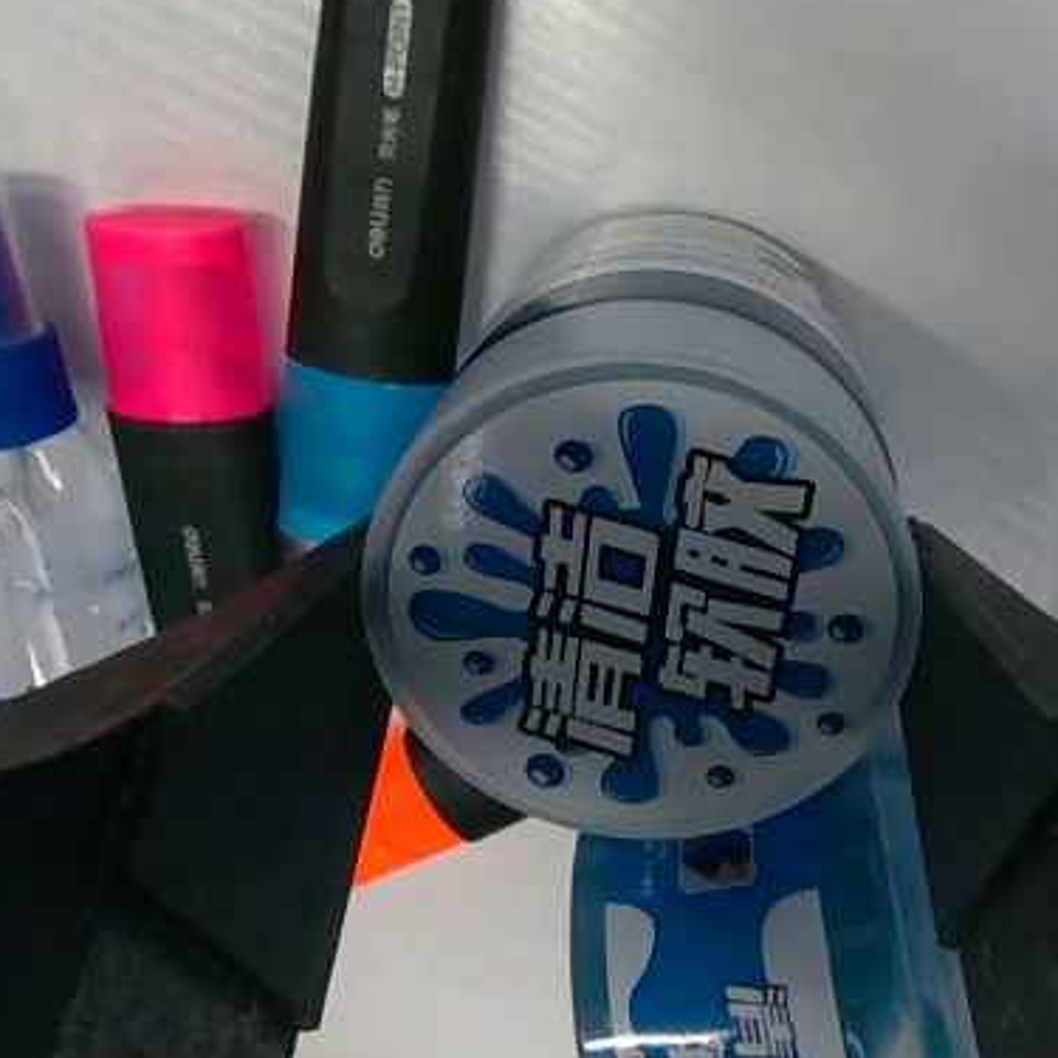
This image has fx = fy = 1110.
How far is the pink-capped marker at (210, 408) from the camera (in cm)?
17.7
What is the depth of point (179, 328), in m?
0.172
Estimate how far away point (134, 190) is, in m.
0.178
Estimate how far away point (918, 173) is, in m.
0.176
